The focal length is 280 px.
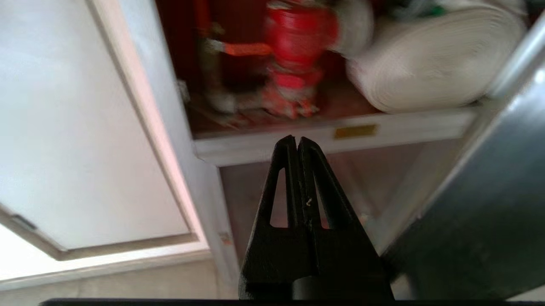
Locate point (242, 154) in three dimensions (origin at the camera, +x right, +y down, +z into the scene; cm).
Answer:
(-5.9, 0.5, 55.2)

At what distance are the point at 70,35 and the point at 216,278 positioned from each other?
108.8 centimetres

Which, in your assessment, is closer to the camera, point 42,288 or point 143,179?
point 143,179

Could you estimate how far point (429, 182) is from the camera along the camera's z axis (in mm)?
781

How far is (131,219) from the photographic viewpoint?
104.7 centimetres

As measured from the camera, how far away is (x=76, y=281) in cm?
123.2

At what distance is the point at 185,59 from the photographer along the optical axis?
19.34 inches

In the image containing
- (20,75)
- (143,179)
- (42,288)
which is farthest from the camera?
(42,288)

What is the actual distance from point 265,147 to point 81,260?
1094 millimetres

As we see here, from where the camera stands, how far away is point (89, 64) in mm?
589

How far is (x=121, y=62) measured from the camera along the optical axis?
598 mm

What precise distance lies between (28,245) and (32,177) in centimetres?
39.2

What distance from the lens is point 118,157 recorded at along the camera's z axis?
2.629 feet

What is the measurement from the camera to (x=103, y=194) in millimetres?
911

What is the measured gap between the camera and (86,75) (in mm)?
603

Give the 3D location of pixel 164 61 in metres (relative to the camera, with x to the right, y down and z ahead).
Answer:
(-0.149, -0.126, 0.383)

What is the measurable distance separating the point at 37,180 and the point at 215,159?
2.102 feet

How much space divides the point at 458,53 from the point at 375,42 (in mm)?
153

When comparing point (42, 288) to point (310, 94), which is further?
point (42, 288)

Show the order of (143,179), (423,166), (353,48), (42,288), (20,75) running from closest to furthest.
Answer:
(353,48) < (20,75) < (423,166) < (143,179) < (42,288)

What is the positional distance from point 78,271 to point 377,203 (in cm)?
128.4

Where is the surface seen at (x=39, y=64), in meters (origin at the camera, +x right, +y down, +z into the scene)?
(-0.481, -0.181, 0.571)

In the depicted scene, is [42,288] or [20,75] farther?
[42,288]
